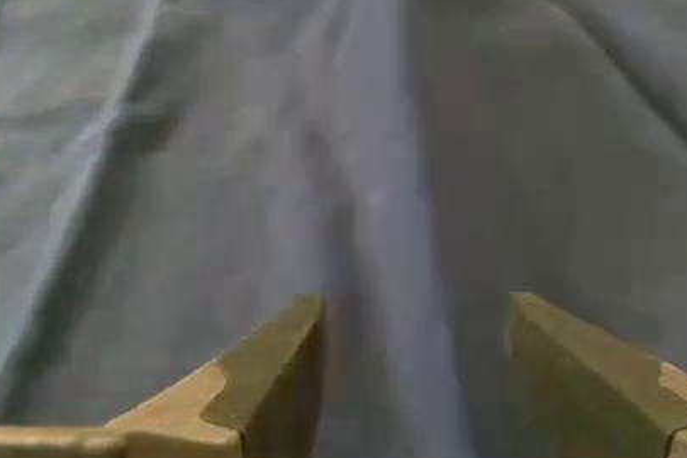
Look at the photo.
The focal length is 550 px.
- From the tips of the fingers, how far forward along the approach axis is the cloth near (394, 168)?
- 2.7in ahead.
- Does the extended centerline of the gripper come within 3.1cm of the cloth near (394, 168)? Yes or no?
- yes
